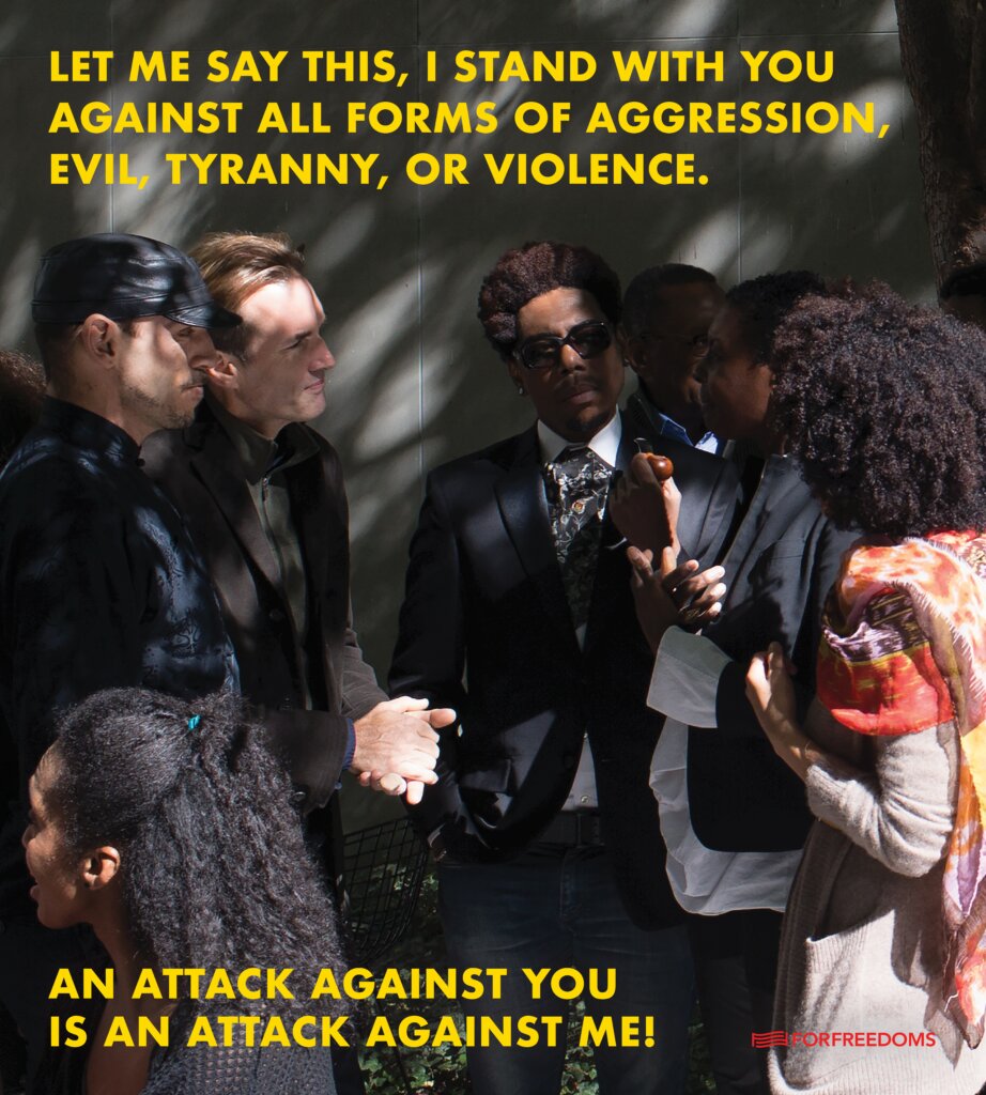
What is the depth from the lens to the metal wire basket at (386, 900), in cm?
393.4
